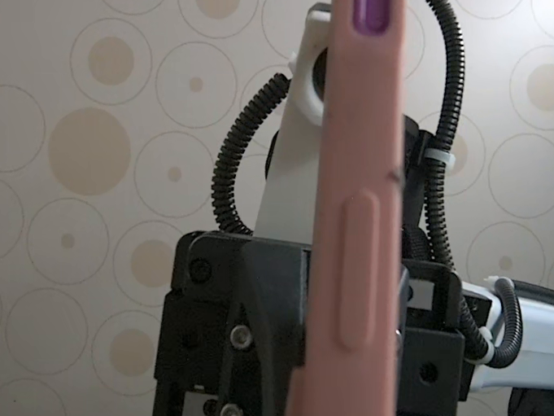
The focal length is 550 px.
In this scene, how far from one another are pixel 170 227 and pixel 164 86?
0.171 metres

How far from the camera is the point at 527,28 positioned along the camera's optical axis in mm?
680

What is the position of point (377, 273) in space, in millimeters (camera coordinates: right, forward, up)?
(12, 67, -7)

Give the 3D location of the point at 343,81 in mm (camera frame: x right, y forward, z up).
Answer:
(9, 73, 16)

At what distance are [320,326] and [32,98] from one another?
74.0 cm

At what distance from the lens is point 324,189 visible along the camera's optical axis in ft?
0.229

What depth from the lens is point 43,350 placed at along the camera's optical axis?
749mm

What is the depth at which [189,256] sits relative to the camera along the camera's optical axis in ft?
0.609

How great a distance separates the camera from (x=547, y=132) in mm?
694

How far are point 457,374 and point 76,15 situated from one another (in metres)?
0.685

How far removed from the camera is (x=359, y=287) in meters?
0.067

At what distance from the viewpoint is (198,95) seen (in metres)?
0.710

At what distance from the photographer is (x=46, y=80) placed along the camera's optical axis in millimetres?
715

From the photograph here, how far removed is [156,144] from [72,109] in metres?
0.115

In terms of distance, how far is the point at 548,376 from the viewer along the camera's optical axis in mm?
378

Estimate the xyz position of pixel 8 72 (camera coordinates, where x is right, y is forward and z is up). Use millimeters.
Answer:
(-343, 715, 167)
